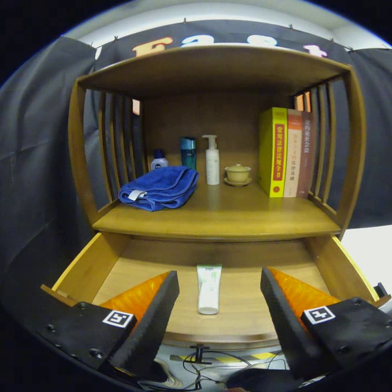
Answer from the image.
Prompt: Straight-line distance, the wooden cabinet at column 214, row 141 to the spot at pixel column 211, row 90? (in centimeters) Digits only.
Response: 20.4

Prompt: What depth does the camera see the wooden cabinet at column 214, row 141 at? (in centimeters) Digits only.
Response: 54.7

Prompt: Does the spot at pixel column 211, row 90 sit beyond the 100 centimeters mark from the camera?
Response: No.

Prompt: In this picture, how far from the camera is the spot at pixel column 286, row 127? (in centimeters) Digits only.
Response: 37.1

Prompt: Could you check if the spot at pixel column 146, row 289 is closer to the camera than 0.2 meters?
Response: Yes.

